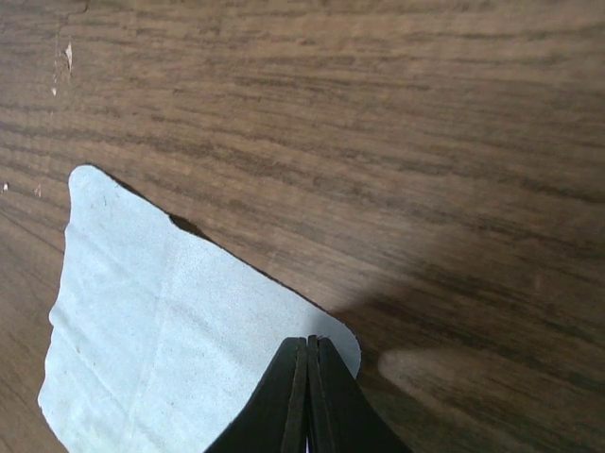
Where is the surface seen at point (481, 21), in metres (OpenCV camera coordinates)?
(0.036, -0.041, 0.072)

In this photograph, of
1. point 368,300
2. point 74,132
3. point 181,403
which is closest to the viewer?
point 368,300

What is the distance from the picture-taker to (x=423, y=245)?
0.269ft

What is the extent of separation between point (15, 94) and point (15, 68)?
0.012 meters

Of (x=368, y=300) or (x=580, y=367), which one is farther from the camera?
(x=368, y=300)

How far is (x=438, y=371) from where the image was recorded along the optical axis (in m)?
0.083

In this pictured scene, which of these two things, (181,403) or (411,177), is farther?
(181,403)

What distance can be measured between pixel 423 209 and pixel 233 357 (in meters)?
0.072

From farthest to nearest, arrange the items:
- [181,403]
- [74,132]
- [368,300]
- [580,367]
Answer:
[74,132] > [181,403] > [368,300] > [580,367]

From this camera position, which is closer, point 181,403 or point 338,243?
point 338,243

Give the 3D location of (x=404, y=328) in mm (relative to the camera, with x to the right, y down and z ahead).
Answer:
(24, 24, 86)

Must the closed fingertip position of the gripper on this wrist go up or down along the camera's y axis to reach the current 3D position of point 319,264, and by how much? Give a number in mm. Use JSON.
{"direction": "up", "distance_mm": 24}

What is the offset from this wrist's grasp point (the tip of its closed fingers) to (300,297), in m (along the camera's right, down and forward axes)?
(-0.002, -0.015, 0.005)

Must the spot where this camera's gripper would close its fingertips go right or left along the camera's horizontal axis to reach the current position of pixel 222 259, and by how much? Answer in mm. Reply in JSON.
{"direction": "left", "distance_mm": 26}

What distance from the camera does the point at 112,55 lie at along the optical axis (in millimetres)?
133

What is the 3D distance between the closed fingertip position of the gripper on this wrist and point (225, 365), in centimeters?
3.4

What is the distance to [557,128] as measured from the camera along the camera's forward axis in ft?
0.221

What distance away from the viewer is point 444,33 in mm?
76

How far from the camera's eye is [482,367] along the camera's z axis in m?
0.078

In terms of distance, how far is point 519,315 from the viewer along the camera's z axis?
0.073 m

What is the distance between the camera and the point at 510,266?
7.3 centimetres

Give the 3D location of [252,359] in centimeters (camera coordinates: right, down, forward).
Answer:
(-1.4, 3.9, 10.9)

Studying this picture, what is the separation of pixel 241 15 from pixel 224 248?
67 mm

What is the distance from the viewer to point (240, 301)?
0.363 feet

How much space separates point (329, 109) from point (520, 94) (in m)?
0.041

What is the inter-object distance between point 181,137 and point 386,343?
3.43 inches

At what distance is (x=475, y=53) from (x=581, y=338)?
0.059m
